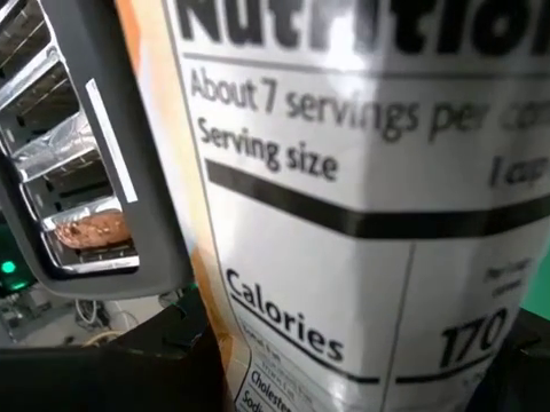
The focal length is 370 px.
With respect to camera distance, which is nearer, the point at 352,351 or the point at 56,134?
the point at 352,351

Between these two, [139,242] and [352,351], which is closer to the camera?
[352,351]

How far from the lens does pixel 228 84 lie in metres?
0.047

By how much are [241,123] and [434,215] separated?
2.7cm

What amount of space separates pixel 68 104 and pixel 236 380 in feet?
0.845

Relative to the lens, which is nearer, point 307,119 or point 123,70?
point 307,119

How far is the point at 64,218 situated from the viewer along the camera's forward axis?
0.285 metres

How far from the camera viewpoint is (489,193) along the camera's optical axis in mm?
42

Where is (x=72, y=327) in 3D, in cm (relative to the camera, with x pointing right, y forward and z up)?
(-140.5, 262.8, -85.0)

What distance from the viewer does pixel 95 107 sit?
0.733 ft

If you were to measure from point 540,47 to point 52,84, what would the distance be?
299 mm

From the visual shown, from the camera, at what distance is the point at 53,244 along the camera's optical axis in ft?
1.014

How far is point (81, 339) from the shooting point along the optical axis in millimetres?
2607

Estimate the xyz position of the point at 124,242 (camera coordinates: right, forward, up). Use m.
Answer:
(-0.102, 0.257, -0.025)

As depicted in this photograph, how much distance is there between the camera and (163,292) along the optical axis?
9.52 inches

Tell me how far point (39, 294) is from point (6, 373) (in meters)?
2.887

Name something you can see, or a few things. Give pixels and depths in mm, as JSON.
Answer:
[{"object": "nutrition panel", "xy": [383, 206], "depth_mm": 43}]

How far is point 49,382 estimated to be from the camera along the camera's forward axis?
1.43 inches
